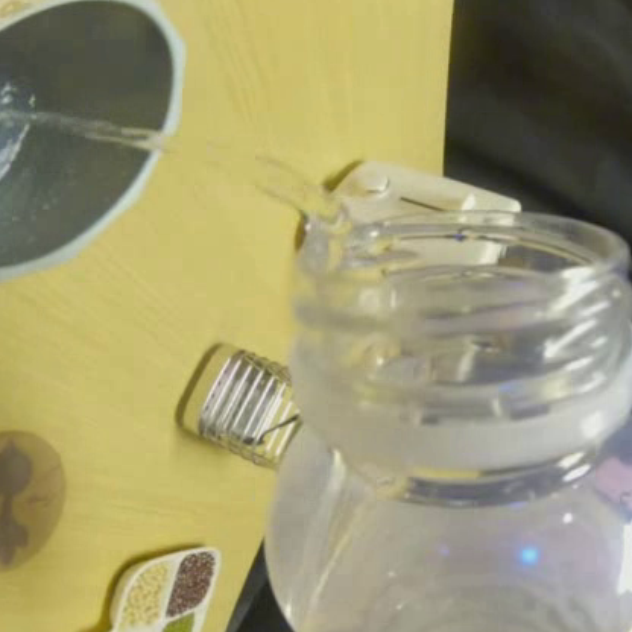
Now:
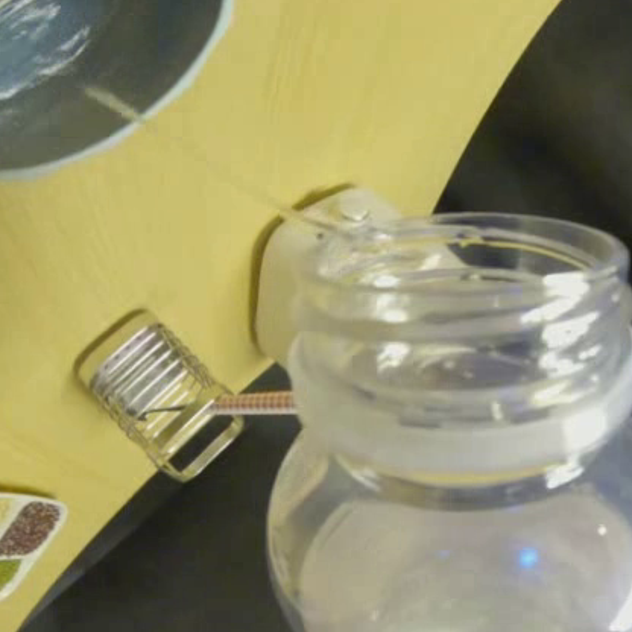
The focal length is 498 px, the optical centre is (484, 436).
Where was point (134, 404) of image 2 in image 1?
[248, 432]
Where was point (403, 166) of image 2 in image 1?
[398, 130]
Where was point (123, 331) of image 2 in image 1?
[209, 370]
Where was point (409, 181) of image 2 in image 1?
[411, 141]
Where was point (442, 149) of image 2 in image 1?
[427, 104]
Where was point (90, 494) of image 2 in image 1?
[235, 530]
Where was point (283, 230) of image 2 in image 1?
[316, 223]
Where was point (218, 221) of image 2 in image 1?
[251, 237]
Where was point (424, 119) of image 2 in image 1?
[392, 79]
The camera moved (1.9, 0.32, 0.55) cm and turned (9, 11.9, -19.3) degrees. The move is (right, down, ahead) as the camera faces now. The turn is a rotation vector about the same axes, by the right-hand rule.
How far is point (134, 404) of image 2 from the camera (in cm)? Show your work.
In image 1: (248, 432)
Lens distortion: too large to triangulate
Depth ~ 28.4 cm
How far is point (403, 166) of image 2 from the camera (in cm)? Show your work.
In image 1: (398, 130)
Lens distortion: too large to triangulate
Depth ~ 45.3 cm
